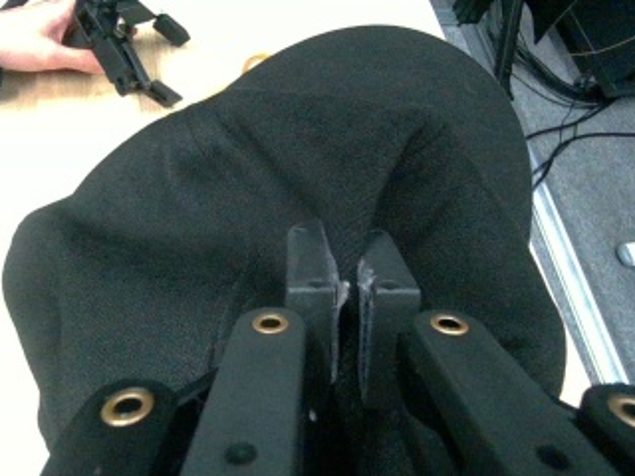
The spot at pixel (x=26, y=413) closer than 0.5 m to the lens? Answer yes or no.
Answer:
Yes.
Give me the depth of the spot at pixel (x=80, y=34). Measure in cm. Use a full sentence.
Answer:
From where the picture was taken, the spot at pixel (x=80, y=34) is about 43.2 cm away.
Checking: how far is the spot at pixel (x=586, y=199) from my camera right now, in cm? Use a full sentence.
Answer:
In camera coordinates, the spot at pixel (x=586, y=199) has a depth of 142.2 cm.
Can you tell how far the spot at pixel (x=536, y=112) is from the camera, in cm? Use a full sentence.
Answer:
The camera is separated from the spot at pixel (x=536, y=112) by 151.0 cm.
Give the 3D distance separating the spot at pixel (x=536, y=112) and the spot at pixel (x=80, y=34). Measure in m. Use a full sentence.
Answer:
The segment joining the spot at pixel (x=536, y=112) and the spot at pixel (x=80, y=34) has a length of 1.481 m.
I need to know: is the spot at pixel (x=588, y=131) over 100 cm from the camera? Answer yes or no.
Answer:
Yes.
